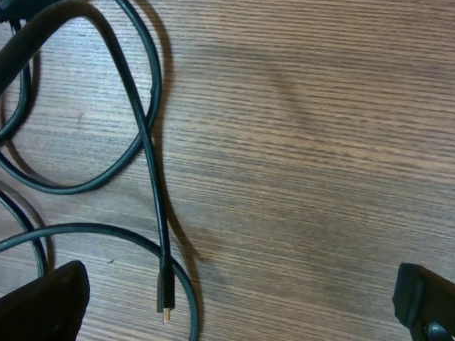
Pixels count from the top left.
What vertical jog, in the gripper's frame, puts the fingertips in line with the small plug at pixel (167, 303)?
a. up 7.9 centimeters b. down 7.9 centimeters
b. down 7.9 centimeters
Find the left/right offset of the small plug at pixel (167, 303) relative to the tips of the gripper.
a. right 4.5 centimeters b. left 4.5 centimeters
b. left 4.5 centimeters
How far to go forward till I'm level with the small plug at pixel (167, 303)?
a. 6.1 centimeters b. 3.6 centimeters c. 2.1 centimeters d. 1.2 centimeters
a. 6.1 centimeters
